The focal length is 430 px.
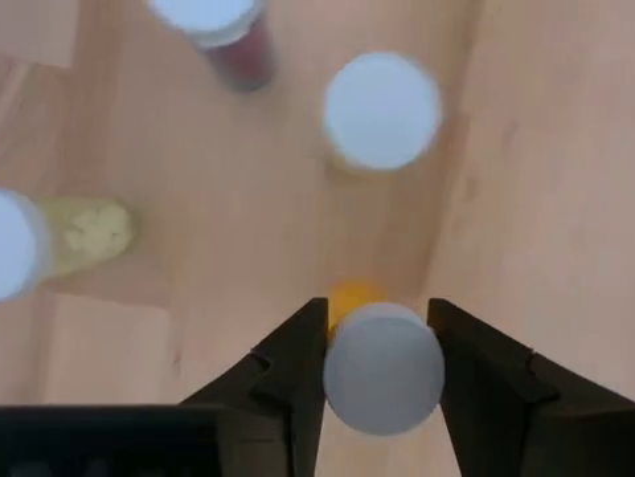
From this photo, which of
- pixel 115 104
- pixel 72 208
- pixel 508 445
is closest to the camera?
pixel 508 445

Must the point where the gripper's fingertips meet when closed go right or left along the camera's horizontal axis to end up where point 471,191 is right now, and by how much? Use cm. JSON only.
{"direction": "right", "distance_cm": 4.2}

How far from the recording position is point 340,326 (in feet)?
0.288

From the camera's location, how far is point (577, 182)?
162 mm

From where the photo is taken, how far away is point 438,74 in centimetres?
15.7

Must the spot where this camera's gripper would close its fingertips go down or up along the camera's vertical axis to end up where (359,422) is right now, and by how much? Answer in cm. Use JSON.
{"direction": "down", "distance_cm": 1.8}

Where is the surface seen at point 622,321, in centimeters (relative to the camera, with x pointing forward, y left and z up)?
(16.7, -12.5, -3.4)

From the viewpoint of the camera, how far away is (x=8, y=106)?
15.6 centimetres

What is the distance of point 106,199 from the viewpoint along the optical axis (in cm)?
15.5

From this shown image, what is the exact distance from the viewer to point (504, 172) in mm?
161

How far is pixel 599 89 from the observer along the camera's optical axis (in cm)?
15.8

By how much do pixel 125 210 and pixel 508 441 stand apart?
14.1cm

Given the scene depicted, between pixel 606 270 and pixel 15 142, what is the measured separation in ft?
0.748

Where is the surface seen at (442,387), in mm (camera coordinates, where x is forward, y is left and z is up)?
(86, -26, -31)

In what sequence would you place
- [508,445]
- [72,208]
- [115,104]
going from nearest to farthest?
[508,445], [72,208], [115,104]

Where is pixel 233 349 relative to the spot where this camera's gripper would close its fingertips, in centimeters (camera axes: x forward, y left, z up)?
(5.7, 4.9, -2.3)

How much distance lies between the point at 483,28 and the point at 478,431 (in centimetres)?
14.2

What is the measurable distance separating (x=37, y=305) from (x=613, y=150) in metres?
0.226

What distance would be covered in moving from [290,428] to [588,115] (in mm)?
164

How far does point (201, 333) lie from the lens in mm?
165

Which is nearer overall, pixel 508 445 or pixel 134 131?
pixel 508 445

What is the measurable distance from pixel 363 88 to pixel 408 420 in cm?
7.3

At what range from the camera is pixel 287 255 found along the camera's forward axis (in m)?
0.163

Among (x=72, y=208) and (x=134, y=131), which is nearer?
(x=72, y=208)

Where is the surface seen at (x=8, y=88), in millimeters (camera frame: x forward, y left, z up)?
(156, 108, 52)

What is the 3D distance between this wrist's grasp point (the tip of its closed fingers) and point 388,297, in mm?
57
